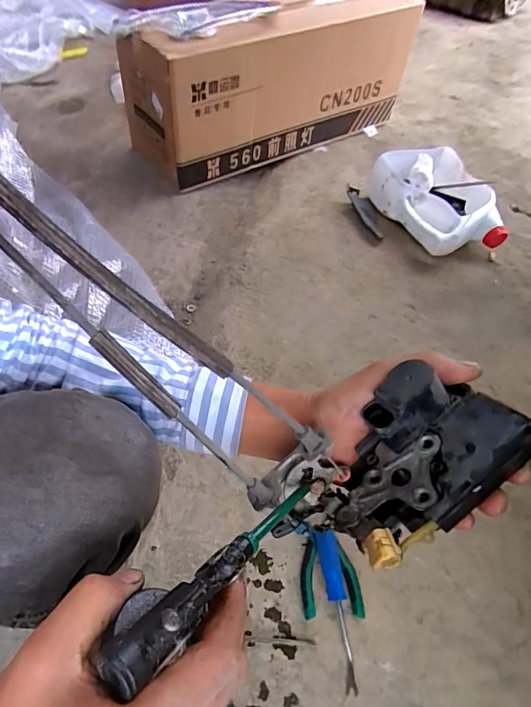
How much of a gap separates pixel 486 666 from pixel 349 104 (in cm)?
129.2

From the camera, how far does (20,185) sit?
1039 mm

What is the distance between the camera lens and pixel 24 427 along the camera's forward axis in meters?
0.210

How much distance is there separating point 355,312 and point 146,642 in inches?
30.44

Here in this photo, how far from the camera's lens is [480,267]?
1.012 meters

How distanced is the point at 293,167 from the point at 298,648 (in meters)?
1.116

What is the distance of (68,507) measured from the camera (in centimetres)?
19.5

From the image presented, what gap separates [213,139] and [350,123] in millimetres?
477

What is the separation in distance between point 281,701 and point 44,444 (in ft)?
1.532

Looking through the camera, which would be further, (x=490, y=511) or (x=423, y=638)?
(x=423, y=638)

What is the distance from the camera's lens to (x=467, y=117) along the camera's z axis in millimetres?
1517

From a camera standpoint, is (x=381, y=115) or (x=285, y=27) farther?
(x=381, y=115)

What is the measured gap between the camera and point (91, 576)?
171mm

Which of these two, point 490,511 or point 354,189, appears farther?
point 354,189

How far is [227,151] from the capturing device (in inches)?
42.54

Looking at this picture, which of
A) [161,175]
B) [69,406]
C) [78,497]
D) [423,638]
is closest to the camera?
[78,497]

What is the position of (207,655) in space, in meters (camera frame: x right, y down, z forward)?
(-0.025, 0.125, 0.158)

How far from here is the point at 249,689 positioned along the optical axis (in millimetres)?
463

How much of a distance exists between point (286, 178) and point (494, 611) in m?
1.042

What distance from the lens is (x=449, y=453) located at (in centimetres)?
25.8

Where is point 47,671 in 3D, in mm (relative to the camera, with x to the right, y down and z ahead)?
(-87, 126, 144)

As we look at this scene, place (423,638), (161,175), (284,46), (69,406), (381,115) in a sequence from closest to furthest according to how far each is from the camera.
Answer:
(69,406), (423,638), (284,46), (161,175), (381,115)

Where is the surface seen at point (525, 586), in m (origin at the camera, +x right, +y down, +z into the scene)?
(0.339, 0.316, 0.572)
